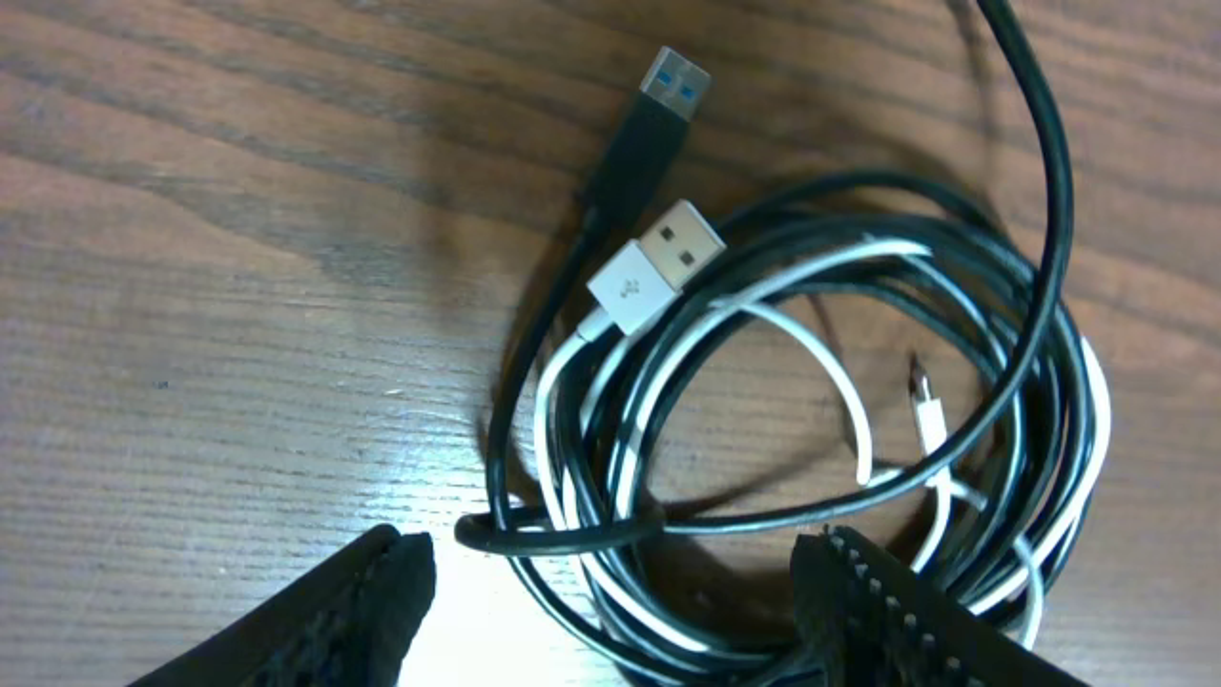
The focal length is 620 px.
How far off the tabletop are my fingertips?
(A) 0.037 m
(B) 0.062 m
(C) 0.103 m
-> B
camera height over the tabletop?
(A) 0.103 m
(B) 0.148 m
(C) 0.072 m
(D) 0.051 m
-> B
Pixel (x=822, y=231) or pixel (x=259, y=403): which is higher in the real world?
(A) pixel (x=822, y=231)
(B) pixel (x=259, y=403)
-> A
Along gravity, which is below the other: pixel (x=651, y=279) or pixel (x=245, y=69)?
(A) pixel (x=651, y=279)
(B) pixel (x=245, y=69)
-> B
